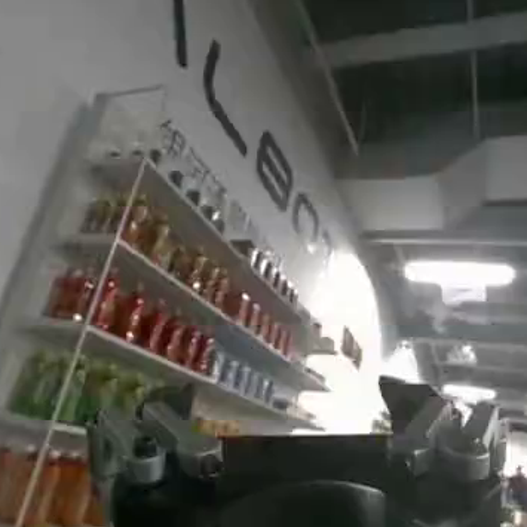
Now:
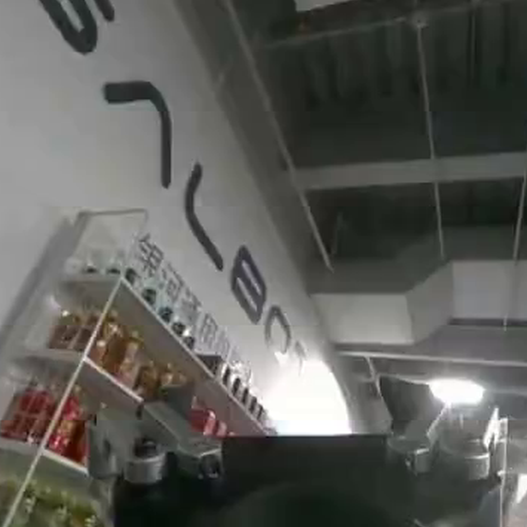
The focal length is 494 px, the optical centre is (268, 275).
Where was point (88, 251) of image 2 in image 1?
[110, 134]
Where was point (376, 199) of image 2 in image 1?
[406, 74]
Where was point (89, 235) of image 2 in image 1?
[109, 117]
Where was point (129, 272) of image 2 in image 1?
[154, 153]
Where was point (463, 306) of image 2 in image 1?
[498, 187]
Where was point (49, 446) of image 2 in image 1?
[94, 323]
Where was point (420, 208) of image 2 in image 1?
[455, 82]
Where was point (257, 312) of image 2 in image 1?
[284, 199]
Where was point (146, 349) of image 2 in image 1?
[177, 233]
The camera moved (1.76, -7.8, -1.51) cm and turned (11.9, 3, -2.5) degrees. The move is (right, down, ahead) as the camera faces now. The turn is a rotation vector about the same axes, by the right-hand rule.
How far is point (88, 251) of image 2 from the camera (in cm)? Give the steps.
Match in image 1: (110, 134)
Lens distortion: small
With the camera's turn undone = (110, 134) rotated by (-11.9, -3, 2.5) degrees = (92, 232)
Disparity in y = 232 - 251 = -19 px
Pixels from centre = 232 - 275 = -43 px
Depth = (focal length × move down - pixels from centre × move ahead) / disparity = (494 × (-7.8) - (-43) × (-1.51)) / (-19) = (-3853.2 - 64.93) / (-19) = -3918.13 / (-19) = 206.2 cm
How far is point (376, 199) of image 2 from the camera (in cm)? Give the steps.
Match in image 1: (406, 74)
Lens distortion: small
With the camera's turn undone = (406, 74) rotated by (-11.9, -3, 2.5) degrees = (377, 193)
Disparity in y = 193 - 199 = -6 px, too small to triangulate
Depth ≈ 508.6 cm
